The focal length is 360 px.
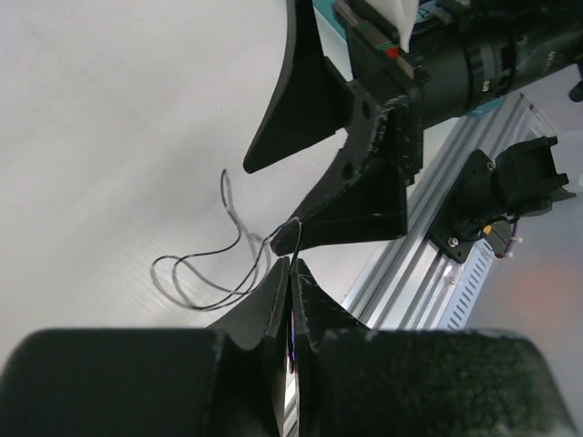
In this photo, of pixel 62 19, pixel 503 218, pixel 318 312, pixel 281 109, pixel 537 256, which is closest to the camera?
pixel 318 312

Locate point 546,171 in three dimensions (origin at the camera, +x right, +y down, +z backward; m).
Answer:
(0.309, -0.065, -0.403)

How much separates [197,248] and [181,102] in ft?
0.56

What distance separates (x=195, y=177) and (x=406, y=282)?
0.30m

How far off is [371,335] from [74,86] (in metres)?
0.44

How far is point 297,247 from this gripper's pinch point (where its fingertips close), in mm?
64

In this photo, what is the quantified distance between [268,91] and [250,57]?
0.05m

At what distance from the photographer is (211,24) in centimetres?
45.2

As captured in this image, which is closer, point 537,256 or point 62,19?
point 62,19

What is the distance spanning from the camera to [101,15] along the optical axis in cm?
40.2

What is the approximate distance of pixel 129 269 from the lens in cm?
34.9

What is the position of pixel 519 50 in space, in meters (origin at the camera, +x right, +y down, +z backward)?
(0.116, -0.086, -0.167)

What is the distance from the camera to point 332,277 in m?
0.43

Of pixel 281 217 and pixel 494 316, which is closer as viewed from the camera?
pixel 281 217

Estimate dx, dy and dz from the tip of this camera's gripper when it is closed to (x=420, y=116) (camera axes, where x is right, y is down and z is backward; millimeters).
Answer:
(58, -62, 8)

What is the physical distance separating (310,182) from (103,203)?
233 millimetres

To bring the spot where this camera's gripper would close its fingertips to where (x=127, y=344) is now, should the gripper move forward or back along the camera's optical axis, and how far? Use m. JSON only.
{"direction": "back", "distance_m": 0.116}

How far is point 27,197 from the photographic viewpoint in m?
0.33

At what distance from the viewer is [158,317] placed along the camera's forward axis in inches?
13.70

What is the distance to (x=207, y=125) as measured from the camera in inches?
16.35

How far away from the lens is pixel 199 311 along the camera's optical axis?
363mm

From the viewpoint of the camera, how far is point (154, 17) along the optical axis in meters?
0.42

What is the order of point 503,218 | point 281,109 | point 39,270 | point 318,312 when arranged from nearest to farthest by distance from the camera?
point 318,312, point 281,109, point 39,270, point 503,218

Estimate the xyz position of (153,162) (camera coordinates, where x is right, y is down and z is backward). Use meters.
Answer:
(-0.137, -0.070, -0.383)

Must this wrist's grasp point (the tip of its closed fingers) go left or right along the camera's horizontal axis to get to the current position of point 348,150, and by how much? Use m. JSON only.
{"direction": "right", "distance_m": 0.034}

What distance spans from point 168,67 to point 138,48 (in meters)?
0.04

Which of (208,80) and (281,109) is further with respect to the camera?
(208,80)
